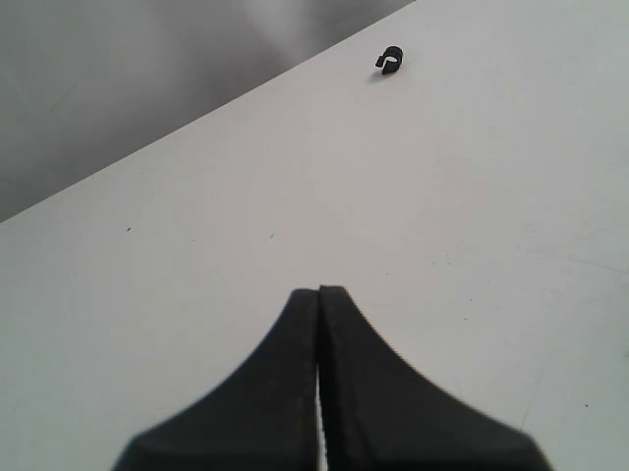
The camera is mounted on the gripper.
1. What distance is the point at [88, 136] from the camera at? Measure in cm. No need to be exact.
The camera is 68 centimetres from the point at [88, 136].
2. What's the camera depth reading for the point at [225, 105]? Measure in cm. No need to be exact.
The point at [225, 105] sits about 64 centimetres away.
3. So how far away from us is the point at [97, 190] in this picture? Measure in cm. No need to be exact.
It's roughly 60 centimetres from the lens.
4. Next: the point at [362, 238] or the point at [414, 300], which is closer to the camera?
It looks like the point at [414, 300] is nearer.
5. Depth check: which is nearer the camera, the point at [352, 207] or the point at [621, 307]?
It looks like the point at [621, 307] is nearer.
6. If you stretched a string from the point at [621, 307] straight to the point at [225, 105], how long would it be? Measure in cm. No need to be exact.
About 51 centimetres, straight-line.
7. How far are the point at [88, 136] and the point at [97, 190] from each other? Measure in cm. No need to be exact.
12 centimetres or so.
